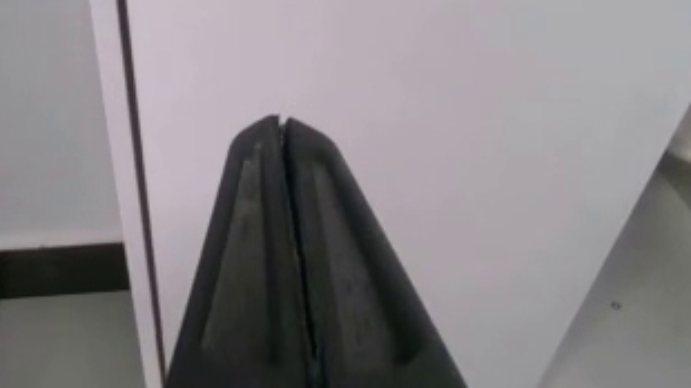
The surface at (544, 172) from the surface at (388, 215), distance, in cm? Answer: around 7.2 cm
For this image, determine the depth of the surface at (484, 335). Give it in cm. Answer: around 43.7 cm
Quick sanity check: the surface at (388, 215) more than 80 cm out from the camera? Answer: no
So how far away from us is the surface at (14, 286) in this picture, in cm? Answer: around 68.6 cm
